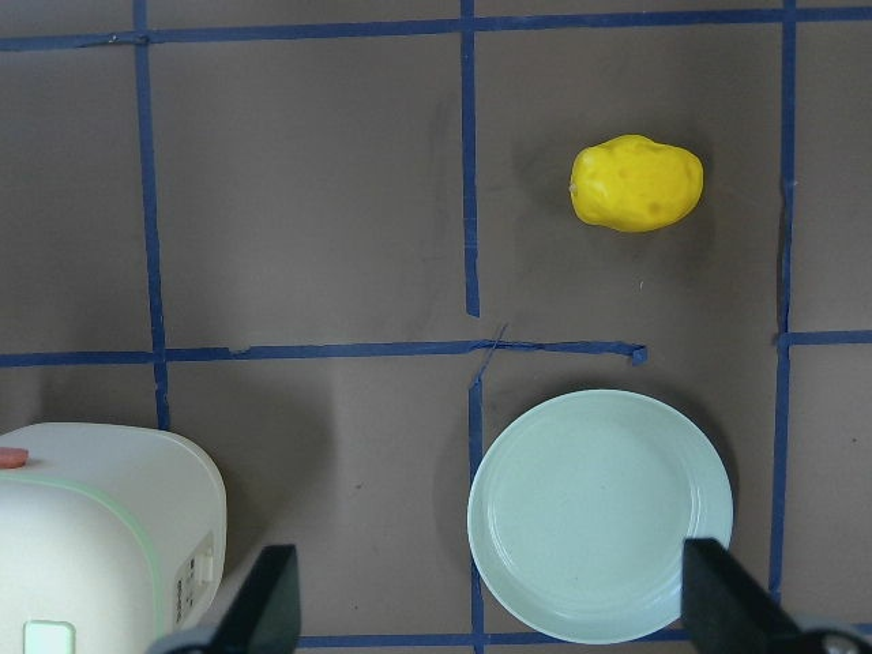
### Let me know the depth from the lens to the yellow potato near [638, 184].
That's 419 millimetres.

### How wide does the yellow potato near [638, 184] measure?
Around 91 millimetres across.

